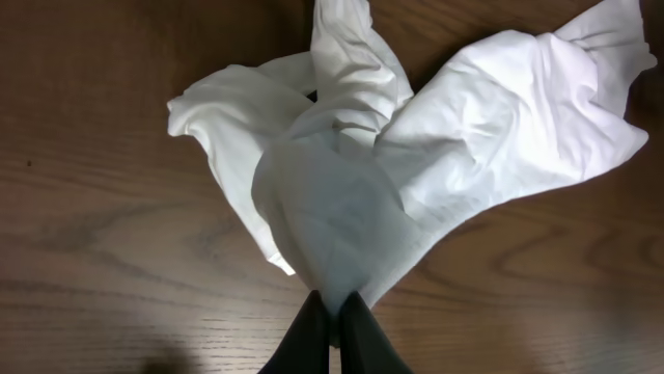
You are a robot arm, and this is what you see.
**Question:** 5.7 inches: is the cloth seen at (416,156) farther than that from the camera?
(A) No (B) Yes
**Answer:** B

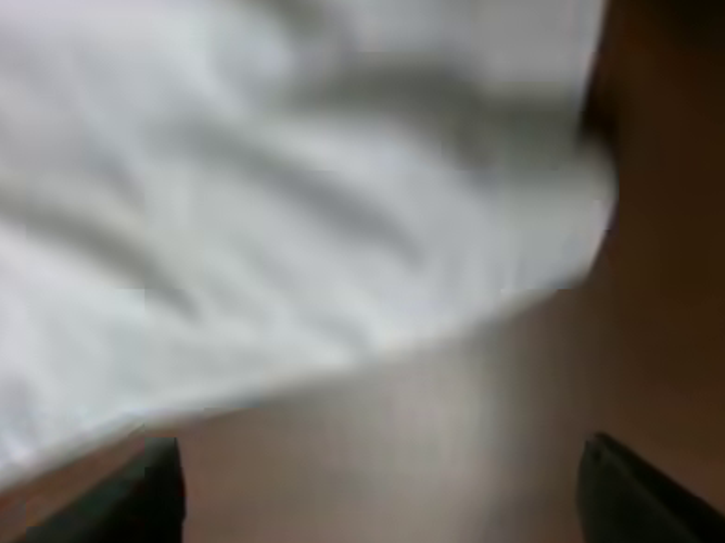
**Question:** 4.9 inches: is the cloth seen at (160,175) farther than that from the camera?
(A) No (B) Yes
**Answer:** B

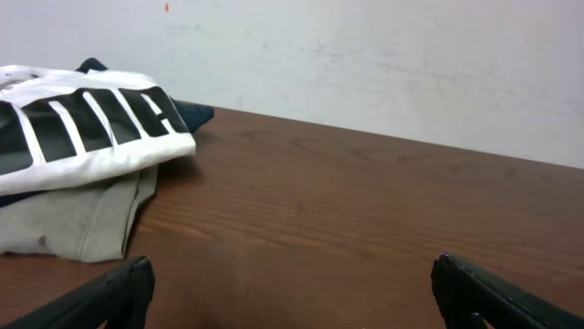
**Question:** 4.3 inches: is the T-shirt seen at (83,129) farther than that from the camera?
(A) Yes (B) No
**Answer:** A

